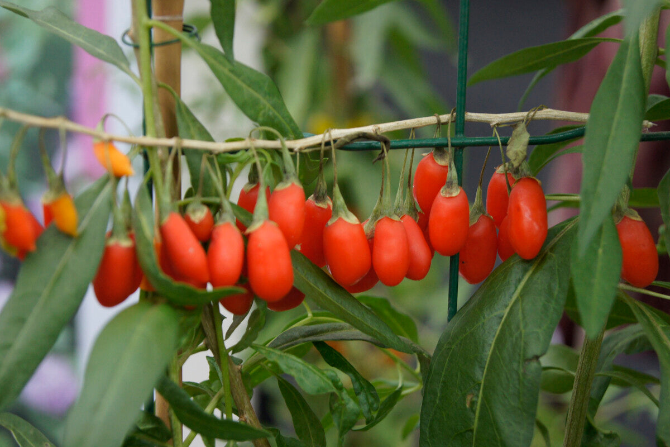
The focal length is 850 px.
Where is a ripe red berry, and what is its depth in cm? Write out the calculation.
Pixel: (527, 217)
Opposite edges: (526, 177), (527, 258)
Size in pixels = √((527 - 526)² + (258 - 177)²) = 81 px
Actual size ≈ 1.9 cm
Depth = focal length · actual size / size in pixels = 850 · 1.9 / 81 = 19.9 cm
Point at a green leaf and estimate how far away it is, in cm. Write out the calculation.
Pixel: (609, 138)
Opposite edges: (579, 255), (633, 36)
Size in pixels = √((633 - 579)² + (255 - 36)²) = 226 px
Actual size ≈ 4.6 cm
Depth = focal length · actual size / size in pixels = 850 · 4.6 / 226 = 17.3 cm
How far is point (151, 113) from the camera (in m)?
0.185
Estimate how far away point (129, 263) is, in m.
0.175
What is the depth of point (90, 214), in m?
0.175
